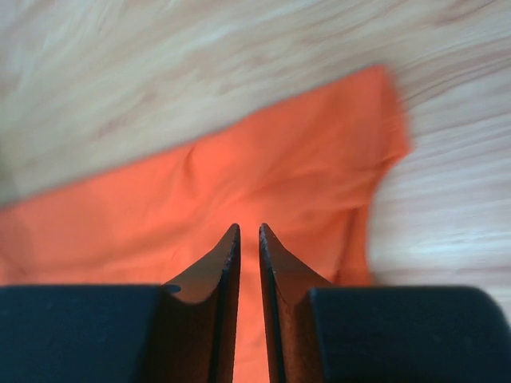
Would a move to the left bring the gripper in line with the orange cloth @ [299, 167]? No
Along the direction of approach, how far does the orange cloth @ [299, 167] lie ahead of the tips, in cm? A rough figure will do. 9 centimeters
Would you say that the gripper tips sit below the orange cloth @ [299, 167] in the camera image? Yes
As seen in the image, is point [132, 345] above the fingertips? No
